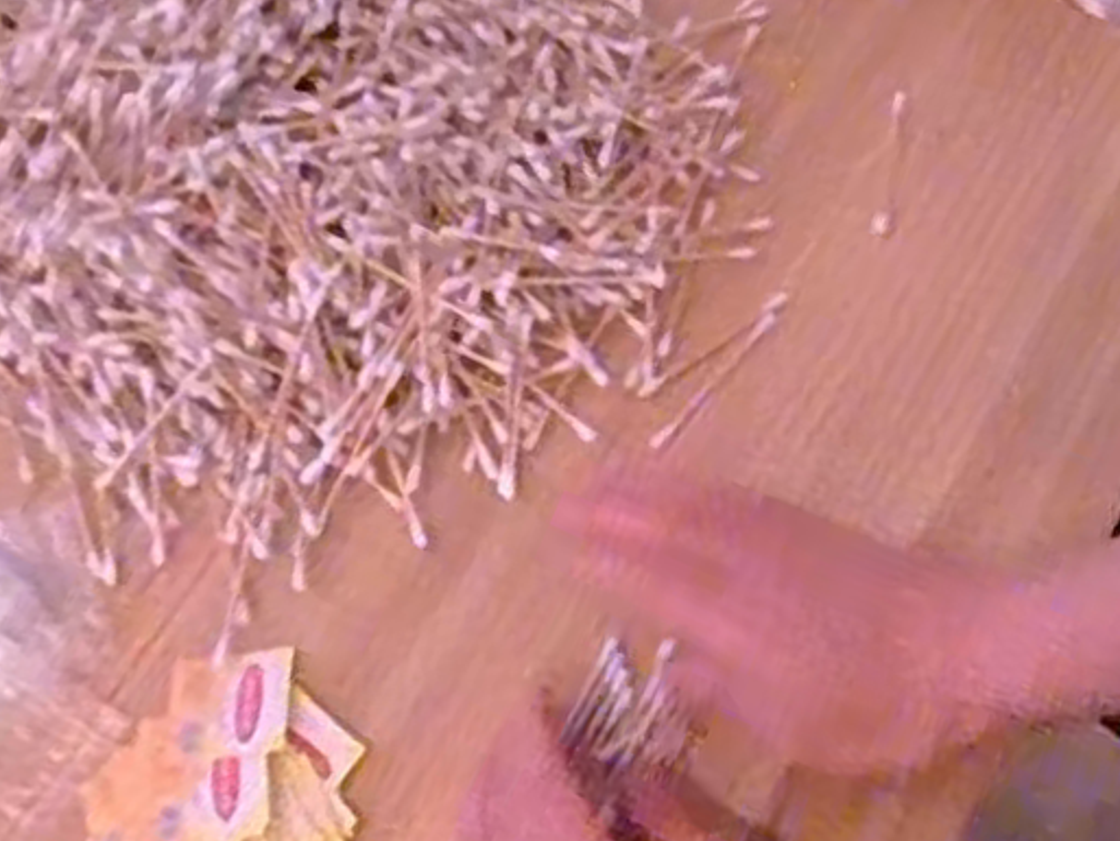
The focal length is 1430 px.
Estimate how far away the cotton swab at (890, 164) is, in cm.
60.9
